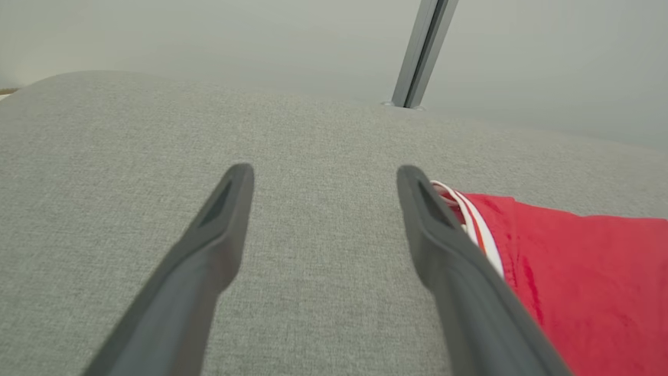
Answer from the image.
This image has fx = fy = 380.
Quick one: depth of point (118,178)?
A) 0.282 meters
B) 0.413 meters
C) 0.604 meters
A
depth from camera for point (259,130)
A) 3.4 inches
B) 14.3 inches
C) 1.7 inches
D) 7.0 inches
B
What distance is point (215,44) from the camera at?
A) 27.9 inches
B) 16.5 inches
A
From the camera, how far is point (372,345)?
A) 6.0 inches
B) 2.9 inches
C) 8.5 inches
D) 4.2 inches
C
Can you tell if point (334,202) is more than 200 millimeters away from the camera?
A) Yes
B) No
A
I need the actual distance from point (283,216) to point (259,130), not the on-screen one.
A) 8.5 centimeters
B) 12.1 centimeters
B
